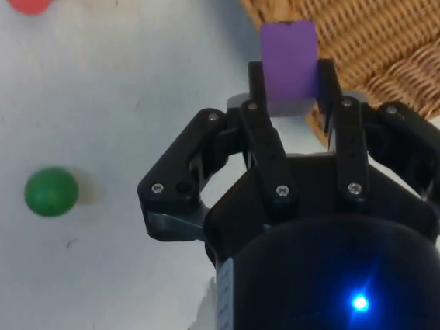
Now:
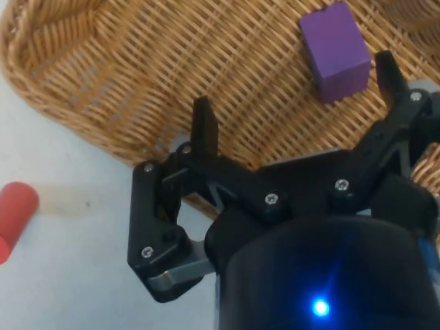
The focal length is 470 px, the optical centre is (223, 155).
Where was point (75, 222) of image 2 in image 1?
[97, 18]
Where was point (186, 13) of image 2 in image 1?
out of view
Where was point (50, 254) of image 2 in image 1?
[58, 46]
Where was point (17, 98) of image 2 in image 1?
out of view
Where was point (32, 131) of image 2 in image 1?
out of view
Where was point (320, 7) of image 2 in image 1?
out of view
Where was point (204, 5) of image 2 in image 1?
out of view
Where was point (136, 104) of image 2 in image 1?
out of view
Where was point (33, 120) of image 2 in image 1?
out of view
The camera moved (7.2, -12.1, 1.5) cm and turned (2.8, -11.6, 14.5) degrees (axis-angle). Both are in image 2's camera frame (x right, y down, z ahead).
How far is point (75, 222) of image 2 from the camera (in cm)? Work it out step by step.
Match in image 1: (97, 18)
Lens distortion: small
With the camera's turn undone = (97, 18) rotated by (-2.8, 11.6, -14.5) degrees = (169, 69)
Disparity in y = 69 - 222 = -153 px
Pixels from centre = 69 - 155 = -86 px
Depth = (focal length · move down - pixels from centre · move ahead) / disparity = (470 · (-12.1) - (-86) · 1.5) / (-153) = (-5687 - (-129)) / (-153) = -5558 / (-153) = 36.3 cm
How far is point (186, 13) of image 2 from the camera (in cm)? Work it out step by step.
Match in image 1: out of view, so can't triangulate
Estimated depth ≈ 28.3 cm
